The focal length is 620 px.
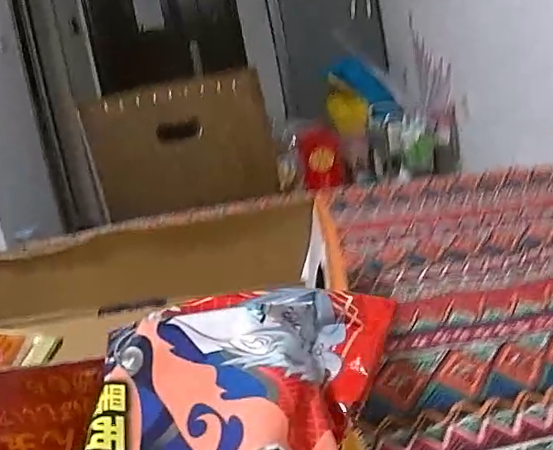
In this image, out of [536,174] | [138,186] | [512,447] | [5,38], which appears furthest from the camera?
[5,38]

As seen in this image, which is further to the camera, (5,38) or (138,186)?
(5,38)

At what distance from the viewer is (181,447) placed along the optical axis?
112 millimetres

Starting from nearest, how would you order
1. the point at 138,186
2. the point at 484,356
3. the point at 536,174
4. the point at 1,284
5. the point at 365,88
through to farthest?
1. the point at 484,356
2. the point at 1,284
3. the point at 536,174
4. the point at 138,186
5. the point at 365,88

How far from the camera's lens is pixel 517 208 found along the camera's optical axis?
61.2 centimetres

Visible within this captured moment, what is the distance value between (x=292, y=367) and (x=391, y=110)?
8.757 feet

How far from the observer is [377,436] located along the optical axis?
0.929 ft

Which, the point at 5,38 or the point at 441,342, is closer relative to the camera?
the point at 441,342

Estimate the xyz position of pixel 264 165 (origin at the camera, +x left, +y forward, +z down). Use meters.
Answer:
(0.025, 1.315, -0.129)

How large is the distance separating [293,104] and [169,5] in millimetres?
2162

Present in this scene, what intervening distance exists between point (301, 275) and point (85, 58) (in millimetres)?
4635

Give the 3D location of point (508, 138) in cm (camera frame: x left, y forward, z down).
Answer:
(-64.3, 162.2, -25.9)

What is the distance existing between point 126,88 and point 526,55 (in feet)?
13.031

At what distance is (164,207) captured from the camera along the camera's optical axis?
1.271 metres

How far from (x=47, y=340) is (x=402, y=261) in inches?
11.52

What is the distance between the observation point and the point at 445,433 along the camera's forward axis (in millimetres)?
276

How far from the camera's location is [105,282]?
0.485m

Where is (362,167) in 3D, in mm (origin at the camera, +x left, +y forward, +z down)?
(-320, 2285, -219)

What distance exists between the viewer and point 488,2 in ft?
5.130

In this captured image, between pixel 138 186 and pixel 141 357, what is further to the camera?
pixel 138 186

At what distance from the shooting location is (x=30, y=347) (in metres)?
0.420

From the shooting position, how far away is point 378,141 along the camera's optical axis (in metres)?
2.214

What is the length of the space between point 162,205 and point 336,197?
0.611 metres
